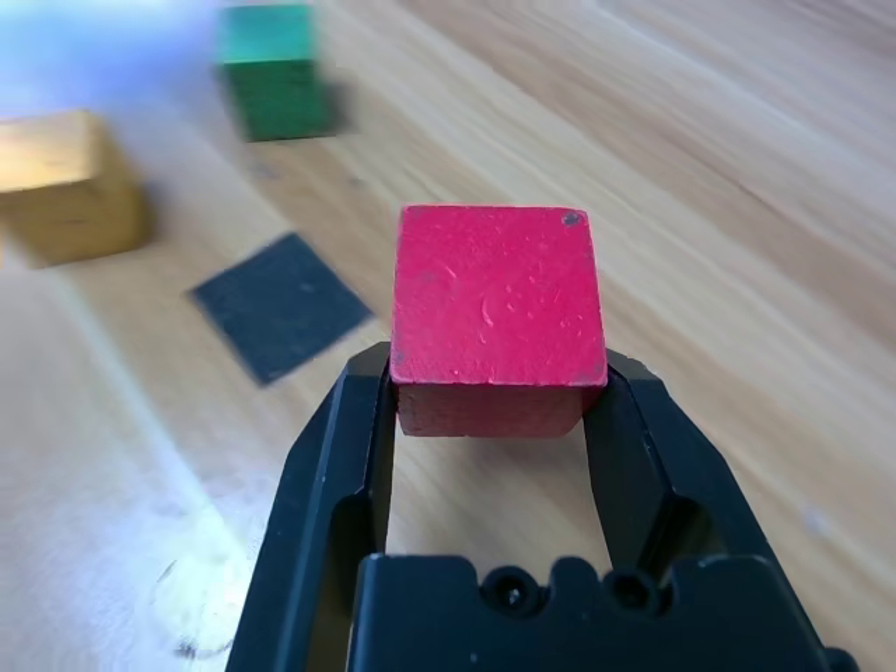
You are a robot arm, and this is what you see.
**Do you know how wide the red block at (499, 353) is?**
4.0 cm.

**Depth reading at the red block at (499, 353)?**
10.3 cm.

